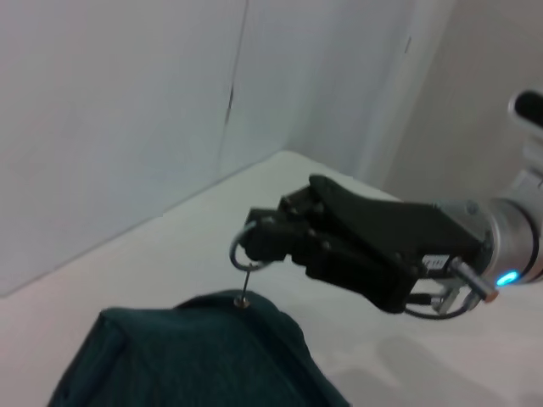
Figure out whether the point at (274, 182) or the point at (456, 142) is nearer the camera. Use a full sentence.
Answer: Of the point at (274, 182) and the point at (456, 142), the one nearer the lens is the point at (274, 182).
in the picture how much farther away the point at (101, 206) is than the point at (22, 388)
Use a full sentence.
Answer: The difference in camera distance, the point at (101, 206) minus the point at (22, 388), is 5.8 inches.
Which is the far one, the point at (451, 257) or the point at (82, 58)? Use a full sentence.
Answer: In terms of distance to the camera, between the point at (451, 257) and the point at (82, 58) the larger belongs to the point at (82, 58).
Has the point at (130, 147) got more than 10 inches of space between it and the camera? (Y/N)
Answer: Y
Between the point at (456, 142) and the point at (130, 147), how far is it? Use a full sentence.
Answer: The actual distance between the point at (130, 147) and the point at (456, 142) is close to 50.1 inches.
